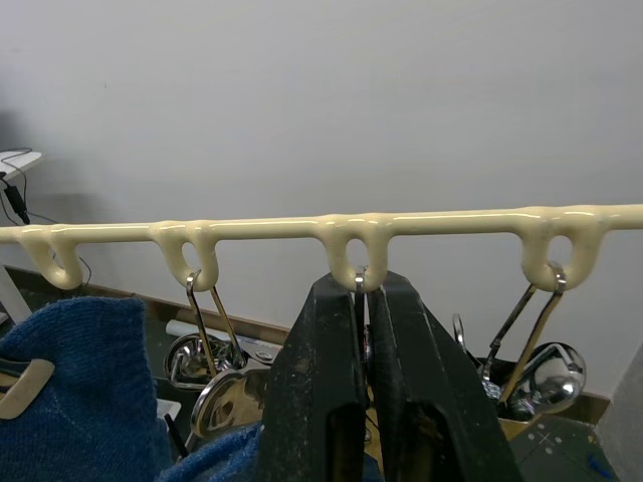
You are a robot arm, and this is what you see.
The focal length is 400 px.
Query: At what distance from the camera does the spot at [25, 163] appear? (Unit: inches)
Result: 35
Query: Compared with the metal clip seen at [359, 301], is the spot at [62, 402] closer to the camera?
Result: no
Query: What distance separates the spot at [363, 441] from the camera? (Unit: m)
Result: 0.06
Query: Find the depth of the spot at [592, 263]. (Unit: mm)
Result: 89
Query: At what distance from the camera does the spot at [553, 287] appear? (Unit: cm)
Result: 9
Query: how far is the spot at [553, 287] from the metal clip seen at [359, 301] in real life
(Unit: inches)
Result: 2
